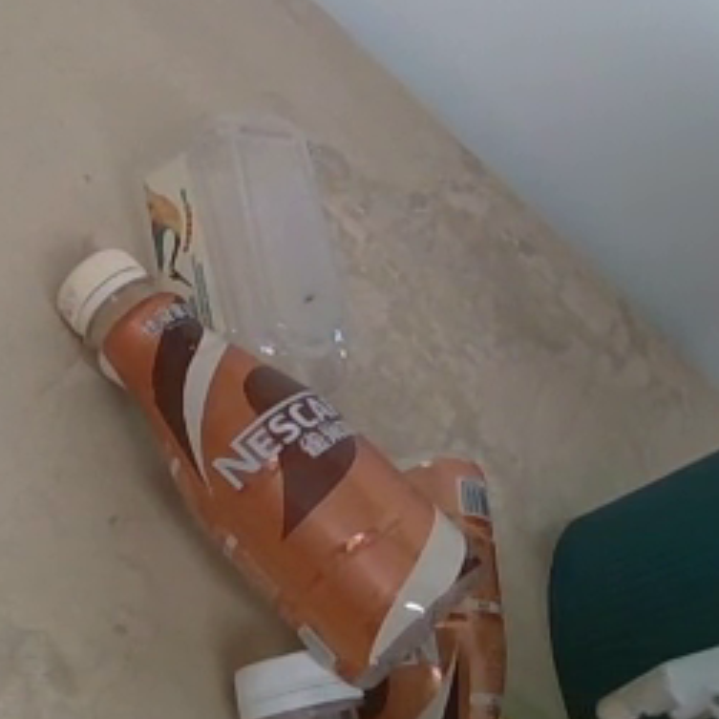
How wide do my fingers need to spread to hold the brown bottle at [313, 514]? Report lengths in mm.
53 millimetres
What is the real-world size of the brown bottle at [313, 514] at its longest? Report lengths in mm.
167 millimetres
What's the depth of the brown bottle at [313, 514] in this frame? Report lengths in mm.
330 millimetres
